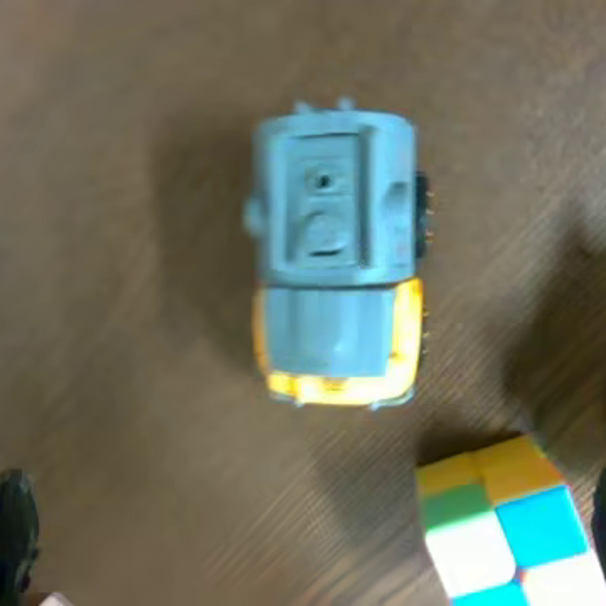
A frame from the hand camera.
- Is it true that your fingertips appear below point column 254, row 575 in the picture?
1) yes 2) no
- 2
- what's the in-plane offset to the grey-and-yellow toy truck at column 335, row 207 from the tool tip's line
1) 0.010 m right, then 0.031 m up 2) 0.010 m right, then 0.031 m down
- 1
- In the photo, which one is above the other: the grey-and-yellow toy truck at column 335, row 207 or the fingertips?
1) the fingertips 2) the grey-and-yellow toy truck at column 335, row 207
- 2
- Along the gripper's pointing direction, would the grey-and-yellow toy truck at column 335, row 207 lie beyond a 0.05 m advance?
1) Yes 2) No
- 1
